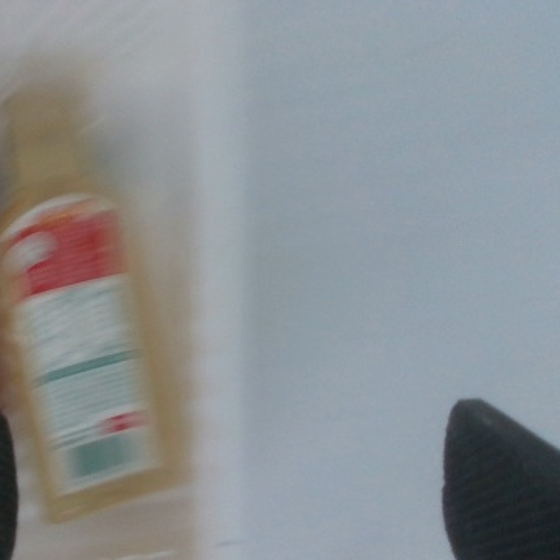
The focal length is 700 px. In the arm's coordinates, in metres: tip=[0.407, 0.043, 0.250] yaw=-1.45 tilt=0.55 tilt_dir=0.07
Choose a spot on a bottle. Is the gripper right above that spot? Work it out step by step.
Bottle: pixel (81, 339)
Where the gripper would land: (207, 416)
Error right in the image ≈ -0.049 m
Error up in the image ≈ 0.033 m
Image right, in the arm's axes = (cos(yaw), sin(yaw)) = (cos(-1.45), sin(-1.45)) = (0.121, -0.993)
Image up, in the arm's axes = (-sin(yaw), cos(yaw)) = (0.993, 0.121)
Move = error right × image right + error up × image up = -0.049 × (0.121, -0.993) + 0.033 × (0.993, 0.121) = (0.027, 0.053) m
New position = tip + move = (0.407, 0.043) + (0.027, 0.053) = (0.434, 0.096) m
Length of the move = √(0.027² + 0.053²) = 0.059 m
Lined up (within 0.02 m)? 0.059 ≥ 0.02, so no
